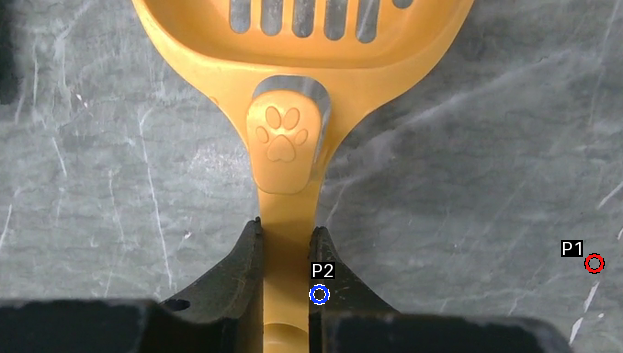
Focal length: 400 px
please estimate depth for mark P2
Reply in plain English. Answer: Approximately 3.4 in.
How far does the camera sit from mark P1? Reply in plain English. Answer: Depth: 7.2 in.
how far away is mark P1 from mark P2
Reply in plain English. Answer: ~6.4 in
